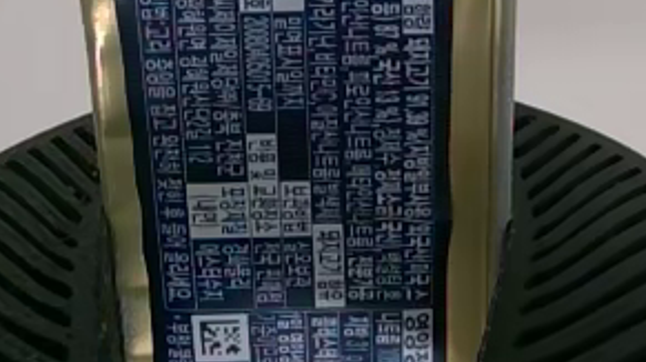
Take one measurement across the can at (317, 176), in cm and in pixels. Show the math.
Actual size ≈ 4.5 cm
Edge pixels: (104, 195), (506, 161)
Apparent size = √((506 - 104)² + (195 - 161)²) = 403 px
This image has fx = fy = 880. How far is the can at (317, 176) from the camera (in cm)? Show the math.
Depth = focal length · actual size / apparent size = 880 · 4.5 / 403 = 9.8 cm
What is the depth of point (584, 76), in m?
0.305
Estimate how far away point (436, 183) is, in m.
0.096
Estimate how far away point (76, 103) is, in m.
0.274
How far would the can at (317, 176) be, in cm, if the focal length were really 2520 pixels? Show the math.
Depth = focal length · actual size / apparent size = 2520 · 4.5 / 403 = 28.1 cm
